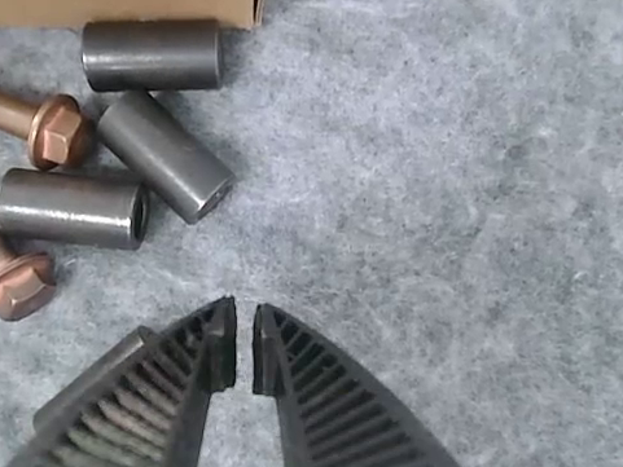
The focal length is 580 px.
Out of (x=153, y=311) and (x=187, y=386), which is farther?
(x=153, y=311)

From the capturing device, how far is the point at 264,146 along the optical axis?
0.162 meters

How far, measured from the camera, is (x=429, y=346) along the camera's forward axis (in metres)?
0.160

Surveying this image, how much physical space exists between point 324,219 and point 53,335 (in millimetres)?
80

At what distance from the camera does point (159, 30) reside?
148mm

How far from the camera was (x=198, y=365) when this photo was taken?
0.349 ft

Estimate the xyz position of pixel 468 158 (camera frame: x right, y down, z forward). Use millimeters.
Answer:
(44, -21, 164)

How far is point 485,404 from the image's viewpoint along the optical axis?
0.159m

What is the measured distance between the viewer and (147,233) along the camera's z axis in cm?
15.9

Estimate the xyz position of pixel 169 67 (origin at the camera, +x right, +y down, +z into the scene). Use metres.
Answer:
(-0.037, -0.043, 0.148)

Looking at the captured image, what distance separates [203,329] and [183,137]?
0.180ft

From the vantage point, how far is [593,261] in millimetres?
164

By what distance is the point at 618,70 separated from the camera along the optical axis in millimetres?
168

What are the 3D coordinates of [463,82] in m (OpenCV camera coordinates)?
(0.043, -0.043, 0.166)

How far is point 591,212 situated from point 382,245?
58mm

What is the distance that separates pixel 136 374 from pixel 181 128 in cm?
7.1

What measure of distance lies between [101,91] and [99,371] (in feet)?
0.241

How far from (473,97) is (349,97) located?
0.035 metres

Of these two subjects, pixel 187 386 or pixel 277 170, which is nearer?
pixel 187 386

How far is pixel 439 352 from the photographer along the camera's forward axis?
0.524ft

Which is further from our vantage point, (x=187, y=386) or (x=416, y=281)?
(x=416, y=281)
